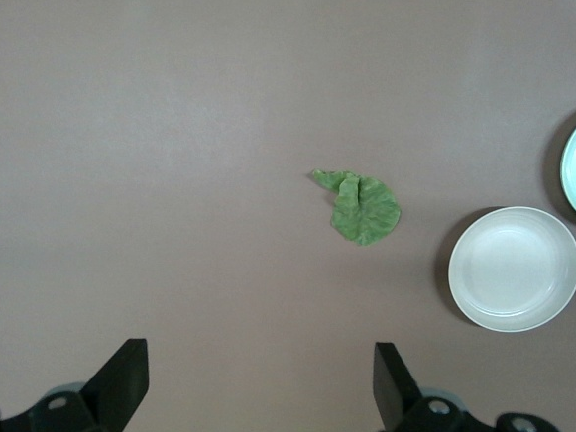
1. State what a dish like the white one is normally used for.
It is normally used for holding or serving food.
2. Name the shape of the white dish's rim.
The rim is round.
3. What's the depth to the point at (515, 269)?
60.3 centimetres.
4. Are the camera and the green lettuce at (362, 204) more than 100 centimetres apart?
No.
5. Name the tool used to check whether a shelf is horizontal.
A spirit level
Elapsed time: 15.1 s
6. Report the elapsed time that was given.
15.1 s
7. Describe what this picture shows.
A crumpled green leaf lies on a plain greyish-beige surface near a white dish, with part of another dish at the right edge and dark gripper fingers at the bottom.
